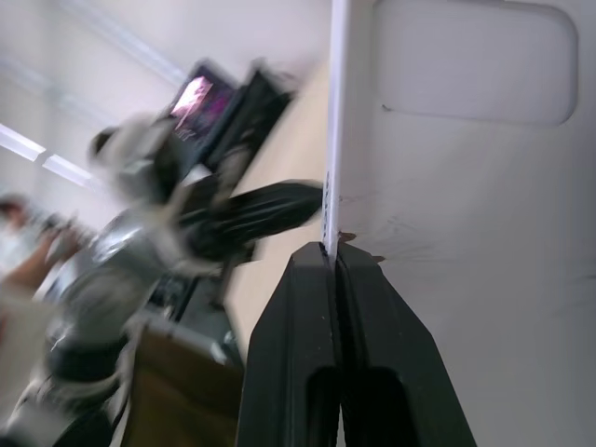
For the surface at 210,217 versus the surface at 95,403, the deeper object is the surface at 95,403.
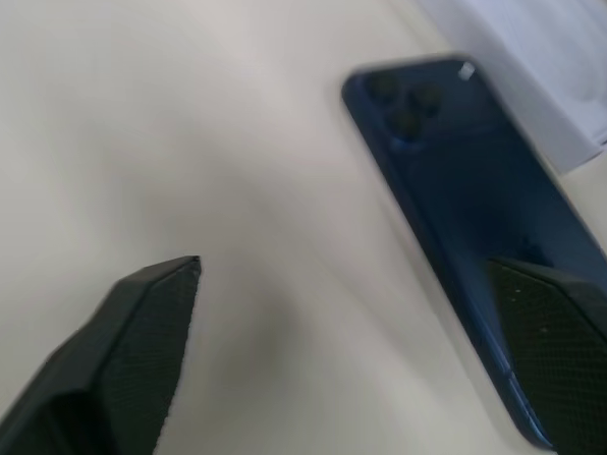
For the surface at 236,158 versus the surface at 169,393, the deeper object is the surface at 236,158.
